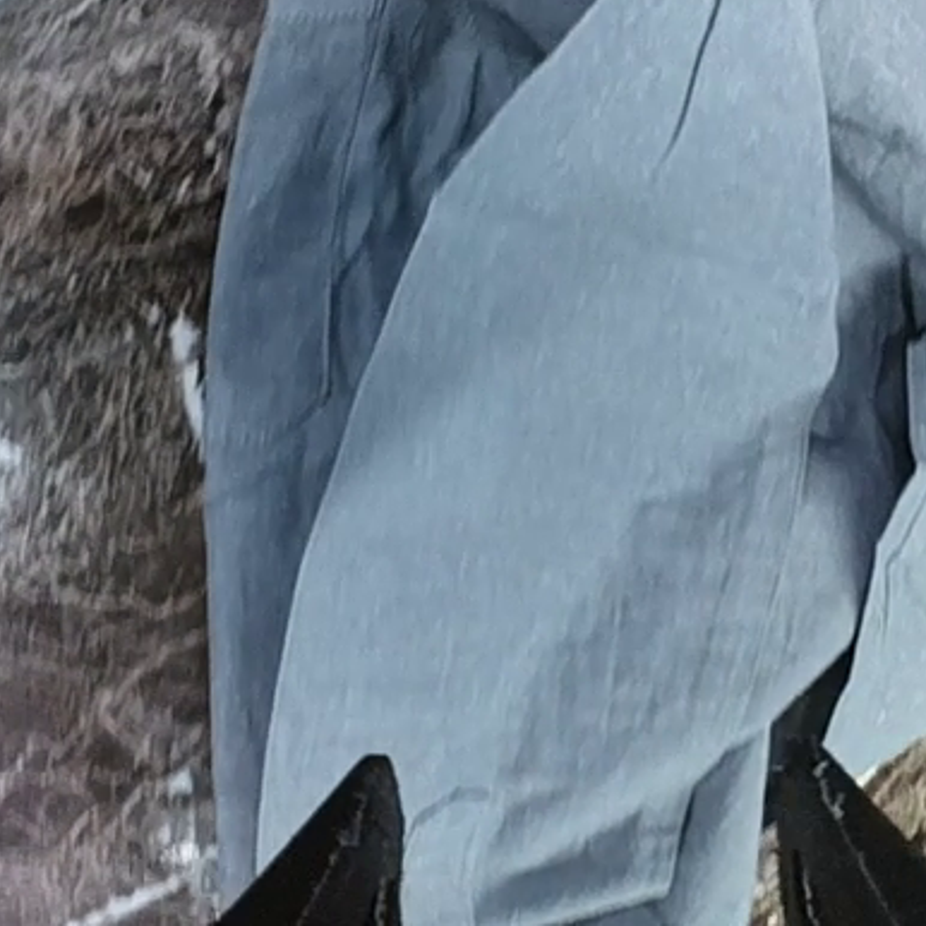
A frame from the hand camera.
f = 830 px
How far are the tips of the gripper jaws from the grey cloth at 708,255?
Around 0.123 meters
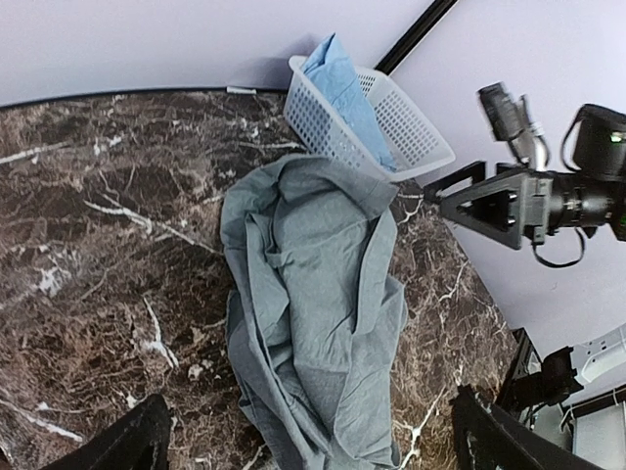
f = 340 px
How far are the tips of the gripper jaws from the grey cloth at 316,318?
Around 0.231 meters
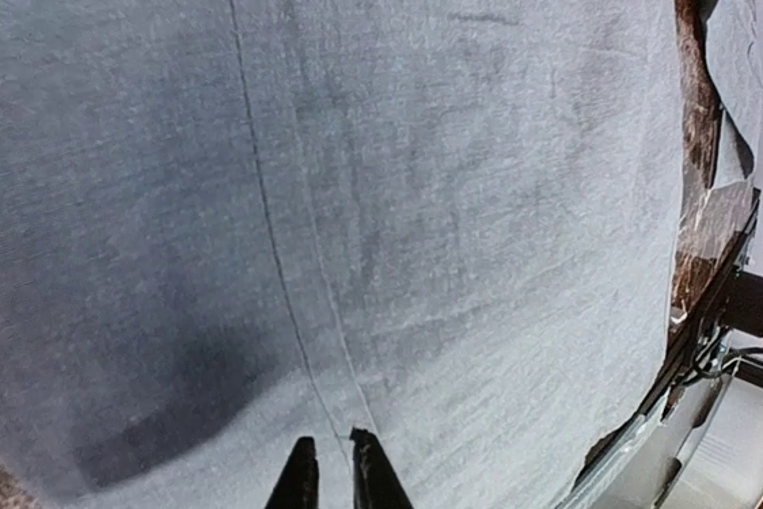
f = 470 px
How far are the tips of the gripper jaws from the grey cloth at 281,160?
Around 0.065 meters
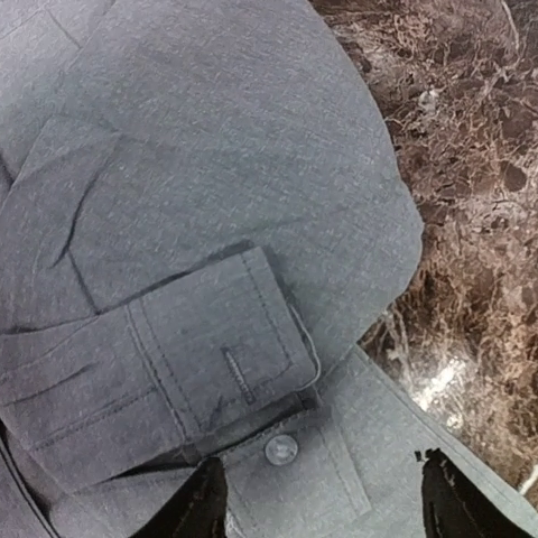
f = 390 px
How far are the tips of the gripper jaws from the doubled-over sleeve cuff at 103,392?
Around 0.079 meters
